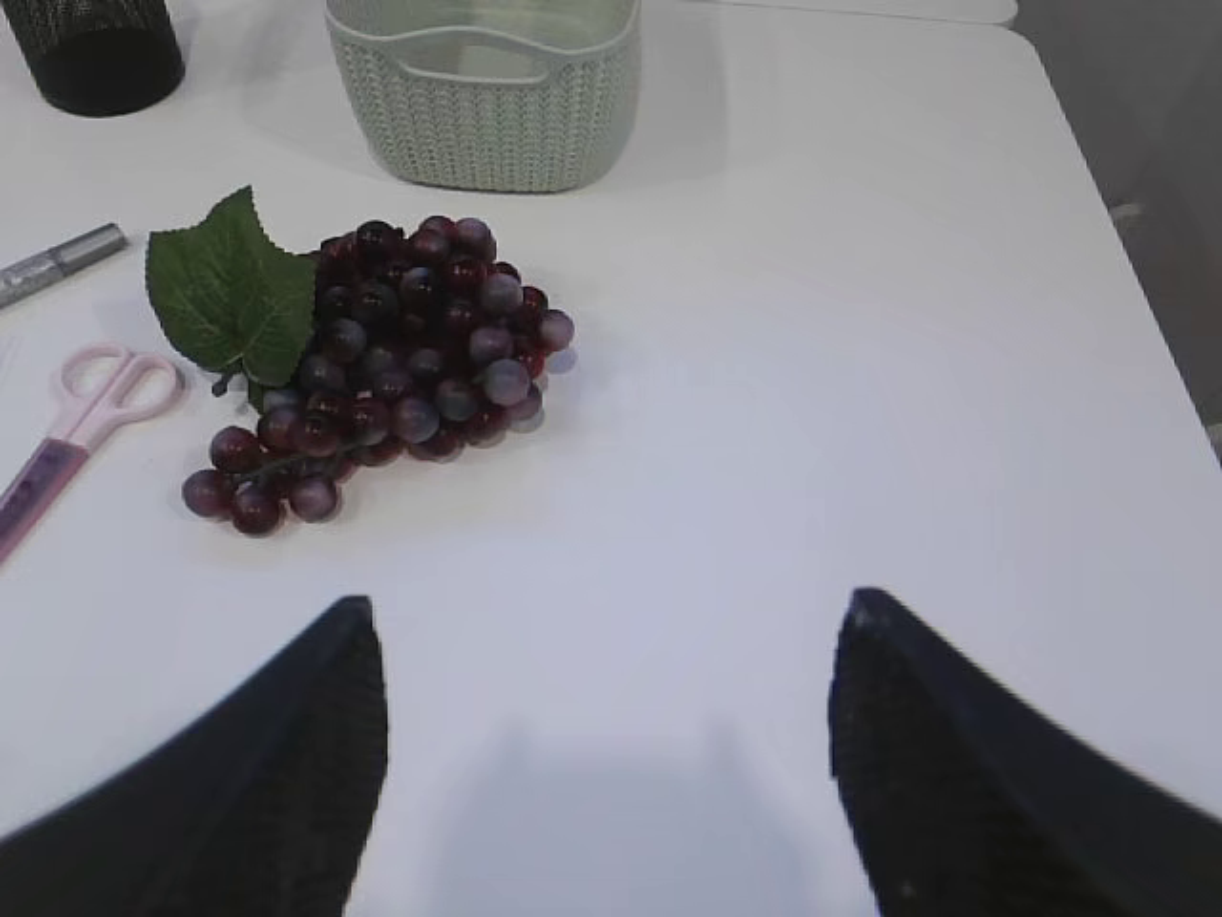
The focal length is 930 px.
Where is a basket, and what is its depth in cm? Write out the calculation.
Position in the image: (472, 94)
Edge pixels: (348, 96), (636, 96)
Apparent size = 636 - 348 = 288 px
Physical size ≈ 14.8 cm
Distance from the camera = focal length * physical size / apparent size = 930 * 14.8 / 288 = 47.8 cm
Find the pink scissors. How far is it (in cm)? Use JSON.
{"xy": [90, 415], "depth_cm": 39.8}
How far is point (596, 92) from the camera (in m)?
0.464
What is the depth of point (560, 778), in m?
0.324
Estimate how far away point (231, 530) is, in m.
0.375
